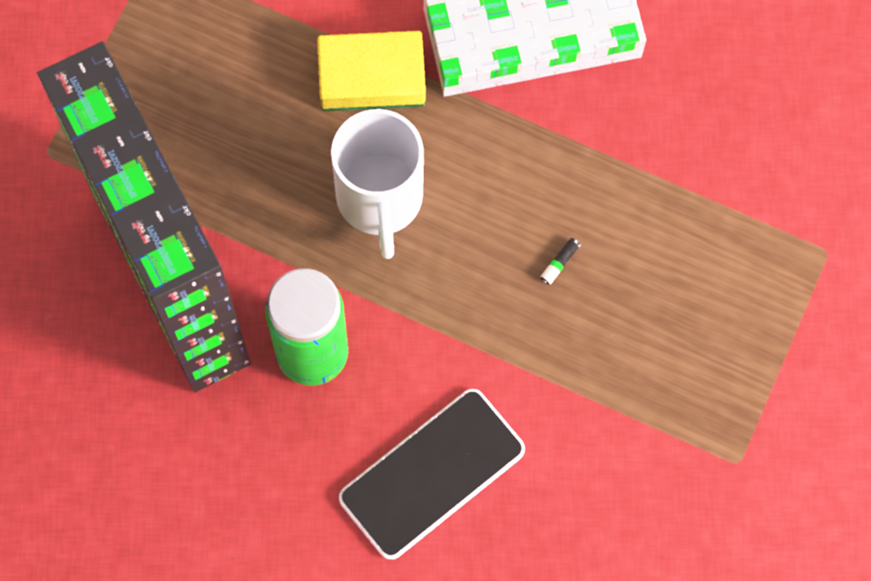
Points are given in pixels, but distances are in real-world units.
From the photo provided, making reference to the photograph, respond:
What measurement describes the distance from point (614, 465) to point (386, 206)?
0.287 metres

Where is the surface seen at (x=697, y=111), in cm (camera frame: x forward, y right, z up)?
(173.4, 22.9, 15.7)

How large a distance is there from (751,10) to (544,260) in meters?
0.299

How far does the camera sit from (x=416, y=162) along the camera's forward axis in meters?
1.664

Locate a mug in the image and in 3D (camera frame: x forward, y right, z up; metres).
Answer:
(378, 166), at (1.711, -0.049, 0.107)

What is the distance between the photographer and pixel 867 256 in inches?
66.88

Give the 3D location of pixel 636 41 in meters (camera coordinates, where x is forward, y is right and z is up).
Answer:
(1.709, 0.173, 0.214)

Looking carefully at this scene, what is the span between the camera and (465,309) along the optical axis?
1.680m

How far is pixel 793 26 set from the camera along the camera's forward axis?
5.766 feet

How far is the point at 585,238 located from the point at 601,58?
16.0 centimetres

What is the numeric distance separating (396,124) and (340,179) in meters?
0.071

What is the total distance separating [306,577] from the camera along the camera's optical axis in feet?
5.300

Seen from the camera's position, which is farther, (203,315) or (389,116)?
(389,116)

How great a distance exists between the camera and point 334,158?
63.27 inches

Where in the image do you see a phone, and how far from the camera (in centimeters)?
(431, 474), 163.2 centimeters

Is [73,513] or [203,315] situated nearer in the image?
[203,315]

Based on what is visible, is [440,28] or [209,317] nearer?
[209,317]

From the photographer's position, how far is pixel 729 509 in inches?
64.41

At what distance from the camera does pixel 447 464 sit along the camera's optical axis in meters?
1.635
